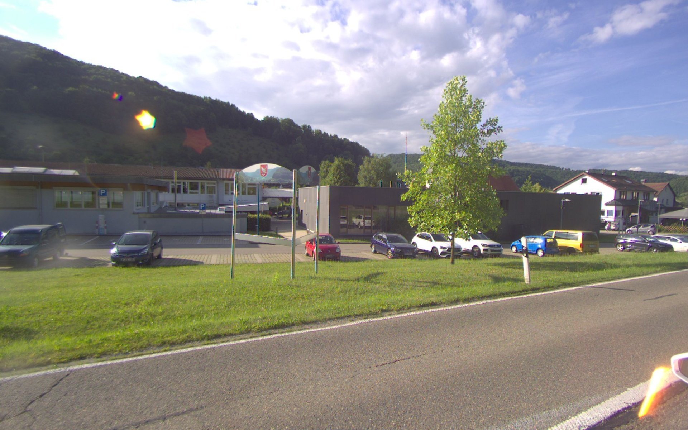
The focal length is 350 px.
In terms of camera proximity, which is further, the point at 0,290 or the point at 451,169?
the point at 451,169

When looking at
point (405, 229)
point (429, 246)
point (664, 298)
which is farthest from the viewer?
point (405, 229)

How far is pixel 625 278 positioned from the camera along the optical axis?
8.97 metres

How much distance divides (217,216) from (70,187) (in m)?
11.8

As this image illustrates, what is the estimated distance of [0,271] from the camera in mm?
14039

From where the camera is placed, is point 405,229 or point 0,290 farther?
point 405,229

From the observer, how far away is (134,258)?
662 inches

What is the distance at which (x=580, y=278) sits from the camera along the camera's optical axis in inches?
350

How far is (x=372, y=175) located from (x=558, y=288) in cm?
7225

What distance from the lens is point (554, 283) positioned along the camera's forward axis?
8183mm

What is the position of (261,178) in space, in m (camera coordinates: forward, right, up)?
(11.01, -2.65, 1.18)

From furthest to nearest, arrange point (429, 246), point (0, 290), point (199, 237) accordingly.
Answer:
point (199, 237)
point (429, 246)
point (0, 290)

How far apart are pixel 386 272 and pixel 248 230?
1002 inches

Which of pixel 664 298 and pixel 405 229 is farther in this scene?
pixel 405 229

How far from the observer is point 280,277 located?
976 centimetres

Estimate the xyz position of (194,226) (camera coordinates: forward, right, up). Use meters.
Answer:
(33.16, -14.29, -0.83)

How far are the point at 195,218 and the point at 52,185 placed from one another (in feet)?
35.9

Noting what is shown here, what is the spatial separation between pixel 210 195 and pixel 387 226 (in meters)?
27.0

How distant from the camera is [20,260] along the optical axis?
15657 mm

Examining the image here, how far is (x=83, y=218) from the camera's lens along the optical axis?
29.6m

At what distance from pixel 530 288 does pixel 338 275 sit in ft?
16.3

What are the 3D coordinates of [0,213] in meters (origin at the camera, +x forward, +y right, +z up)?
(27.80, -27.32, 0.30)

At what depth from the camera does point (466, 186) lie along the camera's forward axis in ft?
48.5
